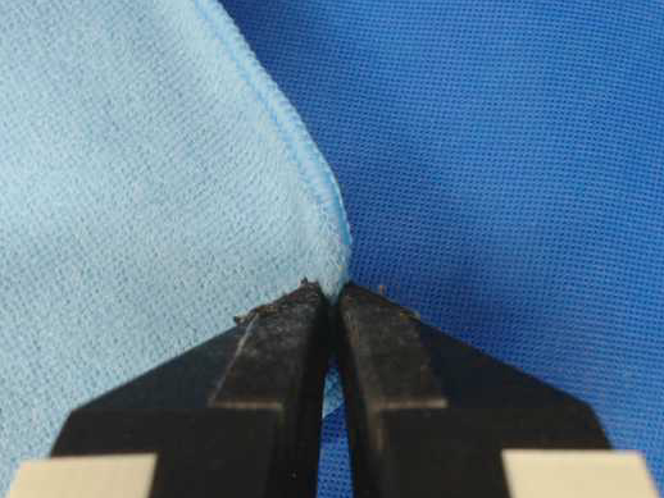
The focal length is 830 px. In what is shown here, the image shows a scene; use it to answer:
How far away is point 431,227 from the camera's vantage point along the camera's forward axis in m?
0.176

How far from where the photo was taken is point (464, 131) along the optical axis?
18.1 centimetres

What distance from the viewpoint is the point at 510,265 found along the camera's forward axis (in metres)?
0.174

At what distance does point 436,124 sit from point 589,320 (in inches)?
2.07

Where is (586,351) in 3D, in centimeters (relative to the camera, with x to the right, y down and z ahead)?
(5.2, 2.1, 16.9)

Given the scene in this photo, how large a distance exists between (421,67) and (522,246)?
0.046 m

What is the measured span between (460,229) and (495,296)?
1.6cm

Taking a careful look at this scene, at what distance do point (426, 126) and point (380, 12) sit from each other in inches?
1.14

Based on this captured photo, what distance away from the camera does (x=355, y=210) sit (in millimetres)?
178

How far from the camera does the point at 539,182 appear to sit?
0.178 metres

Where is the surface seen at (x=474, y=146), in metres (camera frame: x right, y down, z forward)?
(0.031, -0.022, 0.180)

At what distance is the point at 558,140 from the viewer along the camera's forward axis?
0.181m

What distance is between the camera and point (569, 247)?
0.175 metres

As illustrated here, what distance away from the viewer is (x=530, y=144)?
0.180m
